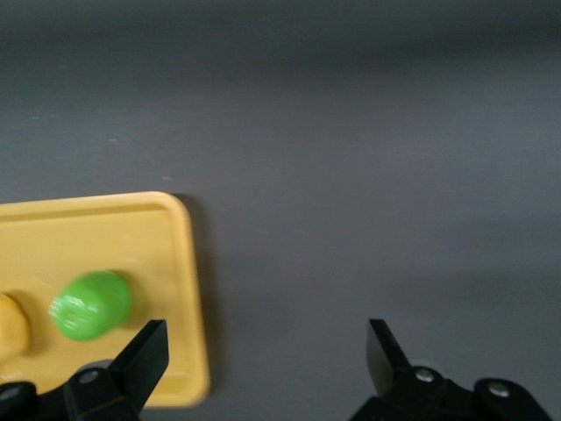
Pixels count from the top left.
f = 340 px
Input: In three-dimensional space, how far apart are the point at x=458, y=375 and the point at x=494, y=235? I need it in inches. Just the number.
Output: 6.8
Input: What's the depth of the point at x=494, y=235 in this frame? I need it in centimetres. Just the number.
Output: 38.0
